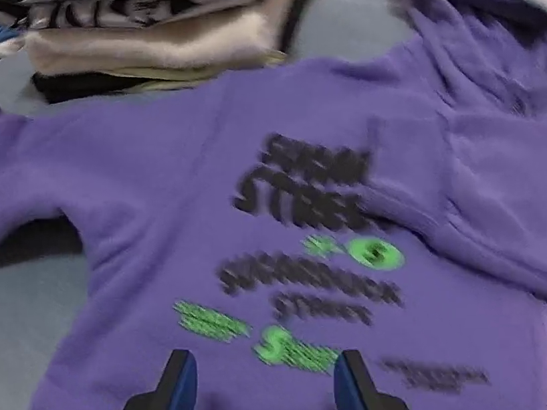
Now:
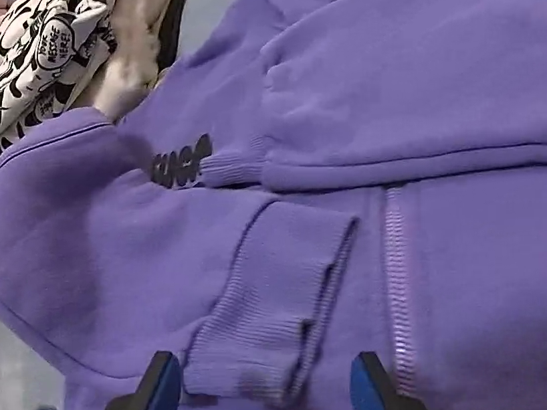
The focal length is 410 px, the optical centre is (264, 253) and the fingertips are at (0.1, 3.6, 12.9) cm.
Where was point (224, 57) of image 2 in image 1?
[379, 87]
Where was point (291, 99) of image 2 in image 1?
[475, 179]
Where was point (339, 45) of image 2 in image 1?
[521, 158]
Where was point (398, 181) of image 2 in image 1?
[546, 296]
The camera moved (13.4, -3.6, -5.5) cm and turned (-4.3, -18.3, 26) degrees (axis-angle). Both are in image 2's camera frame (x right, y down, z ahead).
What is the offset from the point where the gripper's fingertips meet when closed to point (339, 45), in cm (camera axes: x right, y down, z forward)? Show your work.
Same point in image 1: (521, 158)
Lens distortion: too large to triangulate
Depth ≈ 21.1 cm
Right of the camera ≈ 4.3 cm
Down from the camera ≈ -12.0 cm
From the fingertips = (right, down, depth) − fingertips = (4.3, -12.0, 21.1) − (0.1, 3.6, 12.9) = (4.2, -15.6, 8.2) cm
Is that point where the fingertips would close? no
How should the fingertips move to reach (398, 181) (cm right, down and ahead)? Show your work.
Same point in image 1: (546, 296)
Lens distortion: too large to triangulate
Depth ≈ 17.4 cm
Right of the camera ≈ 6.0 cm
Down from the camera ≈ -3.2 cm
From the fingertips = (right, down, depth) − fingertips = (6.0, -3.2, 17.4) − (0.1, 3.6, 12.9) = (5.9, -6.8, 4.5) cm
Is that point where the fingertips would close? no
